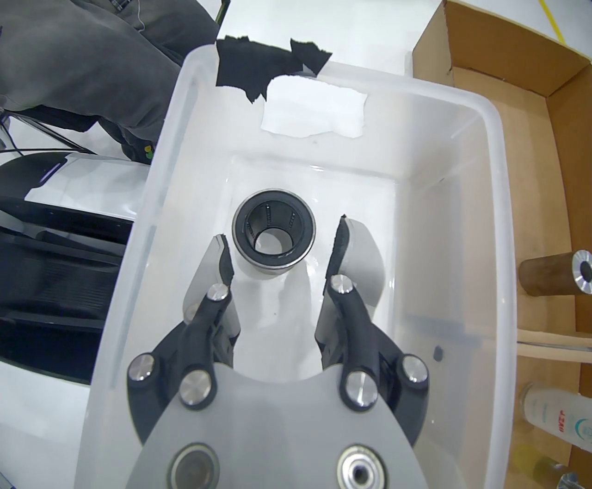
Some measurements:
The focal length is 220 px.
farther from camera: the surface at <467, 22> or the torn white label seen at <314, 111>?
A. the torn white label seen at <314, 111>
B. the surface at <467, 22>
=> B
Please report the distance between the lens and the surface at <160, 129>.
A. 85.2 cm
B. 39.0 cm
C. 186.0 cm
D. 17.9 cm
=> B
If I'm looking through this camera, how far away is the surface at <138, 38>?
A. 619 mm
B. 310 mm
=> B
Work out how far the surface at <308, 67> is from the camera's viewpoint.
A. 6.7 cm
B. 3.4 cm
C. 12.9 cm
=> C
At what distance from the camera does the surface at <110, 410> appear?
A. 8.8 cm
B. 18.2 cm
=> A
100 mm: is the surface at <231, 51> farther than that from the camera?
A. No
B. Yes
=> B
